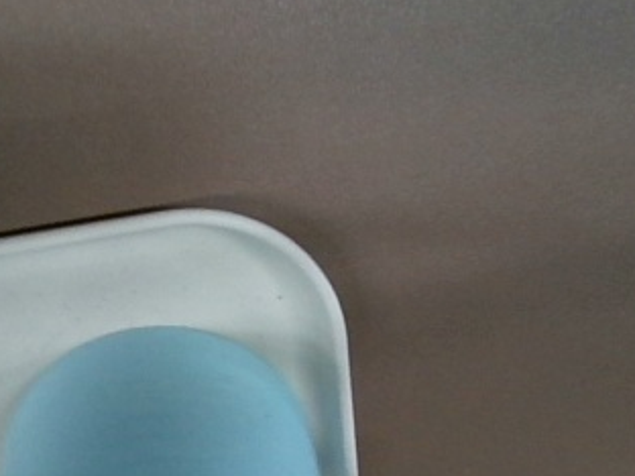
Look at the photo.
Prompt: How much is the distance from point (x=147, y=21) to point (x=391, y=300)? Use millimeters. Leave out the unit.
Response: 84

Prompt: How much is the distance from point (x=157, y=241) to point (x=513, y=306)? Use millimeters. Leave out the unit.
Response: 90

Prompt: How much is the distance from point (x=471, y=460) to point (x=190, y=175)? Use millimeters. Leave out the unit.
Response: 107

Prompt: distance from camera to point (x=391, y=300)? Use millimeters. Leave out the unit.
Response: 192

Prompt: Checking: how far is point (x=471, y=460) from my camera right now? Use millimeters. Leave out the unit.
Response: 210

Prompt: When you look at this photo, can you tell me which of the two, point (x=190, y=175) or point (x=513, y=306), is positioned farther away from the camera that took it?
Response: point (x=513, y=306)

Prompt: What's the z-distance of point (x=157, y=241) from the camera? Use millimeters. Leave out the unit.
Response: 173

